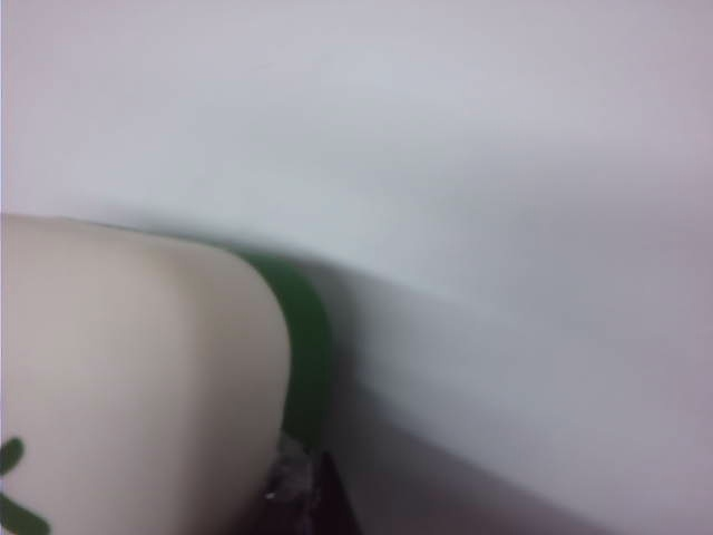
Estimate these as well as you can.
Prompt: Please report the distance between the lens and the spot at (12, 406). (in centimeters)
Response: About 7.5cm.

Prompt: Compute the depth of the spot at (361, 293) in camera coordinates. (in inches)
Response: I'd estimate 5.1in.

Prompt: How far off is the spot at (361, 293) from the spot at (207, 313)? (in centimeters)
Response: Approximately 5.5cm.

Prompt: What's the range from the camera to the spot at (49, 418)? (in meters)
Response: Depth: 0.073m.

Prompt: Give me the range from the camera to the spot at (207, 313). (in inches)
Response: I'd estimate 3.2in.

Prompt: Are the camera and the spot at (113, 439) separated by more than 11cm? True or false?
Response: False.

